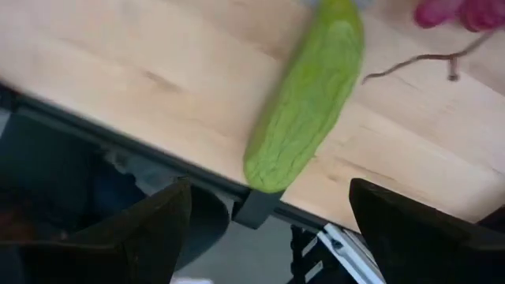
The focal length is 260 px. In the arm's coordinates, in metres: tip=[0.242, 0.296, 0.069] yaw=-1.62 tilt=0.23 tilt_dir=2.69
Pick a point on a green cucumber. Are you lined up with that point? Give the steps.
Green cucumber: at (312, 91)
Spot straight below the gripper: (276, 116)
Error right in the image ≈ 0.020 m
Error up in the image ≈ 0.018 m
Image right, in the arm's axes = (cos(yaw), sin(yaw)) = (cos(-1.62), sin(-1.62)) = (-0.049, -0.999)
Image up, in the arm's axes = (-sin(yaw), cos(yaw)) = (0.999, -0.049)
Move = error right * image right + error up * image up = 0.020 * (-0.049, -0.999) + 0.018 * (0.999, -0.049) = (0.017, -0.021) m
New position = tip + move = (0.242, 0.296) + (0.017, -0.021) = (0.259, 0.275) m
Length of the move = sqrt(0.017^2 + (-0.021)^2) = 0.027 m
Lined up (within 0.02 m)? 0.027 >= 0.02, so no
